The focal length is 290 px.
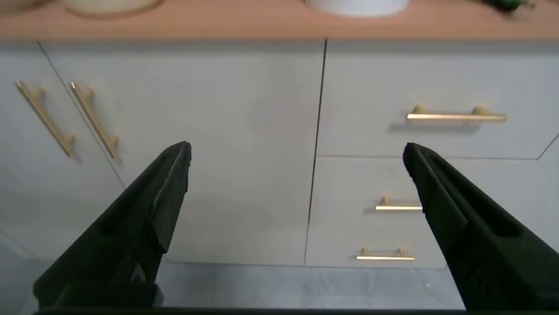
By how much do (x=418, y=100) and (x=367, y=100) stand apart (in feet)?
0.235

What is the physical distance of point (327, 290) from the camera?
0.803m

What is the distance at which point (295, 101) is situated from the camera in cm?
39.2

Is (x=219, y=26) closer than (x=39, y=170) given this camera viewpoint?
Yes

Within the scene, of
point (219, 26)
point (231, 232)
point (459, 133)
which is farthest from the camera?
point (231, 232)

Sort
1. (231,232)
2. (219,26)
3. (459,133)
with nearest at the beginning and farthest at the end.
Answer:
(219,26) → (459,133) → (231,232)

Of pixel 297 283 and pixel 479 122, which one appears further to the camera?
pixel 297 283

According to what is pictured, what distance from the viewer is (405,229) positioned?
0.621 m

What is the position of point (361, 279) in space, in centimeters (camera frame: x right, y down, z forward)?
(23.8, 35.4, 81.3)

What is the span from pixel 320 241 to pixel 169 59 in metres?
0.500

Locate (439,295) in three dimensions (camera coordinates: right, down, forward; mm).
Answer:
(453, 390, 790)

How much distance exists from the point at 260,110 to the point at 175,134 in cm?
14.5

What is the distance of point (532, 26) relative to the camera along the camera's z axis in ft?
1.043

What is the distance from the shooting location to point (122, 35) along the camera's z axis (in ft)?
1.075

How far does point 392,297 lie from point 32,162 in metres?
0.898

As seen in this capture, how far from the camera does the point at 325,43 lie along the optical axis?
1.099 feet

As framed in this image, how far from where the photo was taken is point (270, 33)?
1.051ft

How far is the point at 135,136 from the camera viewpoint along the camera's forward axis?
1.476ft

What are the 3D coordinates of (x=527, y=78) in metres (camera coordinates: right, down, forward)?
(0.323, -0.101, 0.364)

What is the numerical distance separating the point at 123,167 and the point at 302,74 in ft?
1.181

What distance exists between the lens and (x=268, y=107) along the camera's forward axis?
40.2 cm

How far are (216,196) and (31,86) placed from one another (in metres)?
0.325

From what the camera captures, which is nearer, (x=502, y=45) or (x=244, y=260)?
(x=502, y=45)
